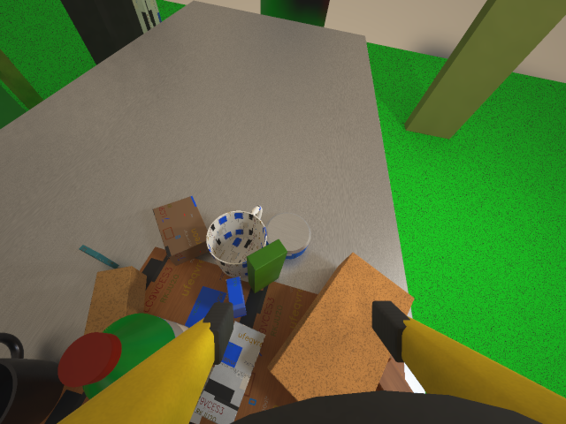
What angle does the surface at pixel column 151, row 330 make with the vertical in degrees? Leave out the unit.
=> 30
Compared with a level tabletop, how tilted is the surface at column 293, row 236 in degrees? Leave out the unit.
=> 0
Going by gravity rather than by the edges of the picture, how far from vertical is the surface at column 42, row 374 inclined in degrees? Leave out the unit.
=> 4
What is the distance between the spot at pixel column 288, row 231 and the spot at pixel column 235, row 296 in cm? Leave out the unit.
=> 15.0
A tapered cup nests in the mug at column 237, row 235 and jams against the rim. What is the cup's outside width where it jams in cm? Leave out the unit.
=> 8.4
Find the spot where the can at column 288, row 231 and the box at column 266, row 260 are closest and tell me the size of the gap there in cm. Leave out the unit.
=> 2.3
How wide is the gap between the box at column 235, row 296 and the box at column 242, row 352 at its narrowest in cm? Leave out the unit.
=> 0.6
